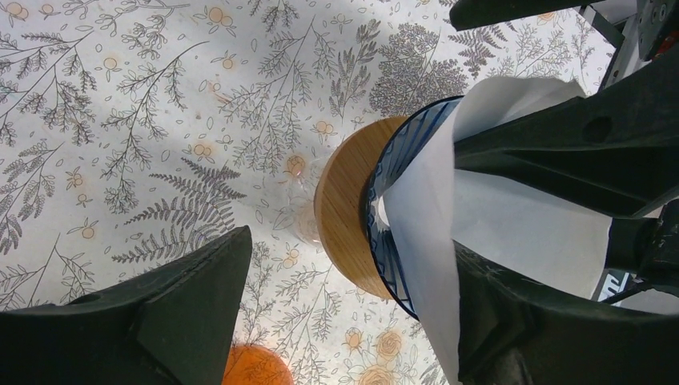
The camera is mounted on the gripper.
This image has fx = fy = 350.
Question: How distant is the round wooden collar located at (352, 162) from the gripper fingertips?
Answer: Looks like 4.7 centimeters.

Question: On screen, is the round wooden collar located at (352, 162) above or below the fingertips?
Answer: In the photo, the round wooden collar located at (352, 162) is above the fingertips.

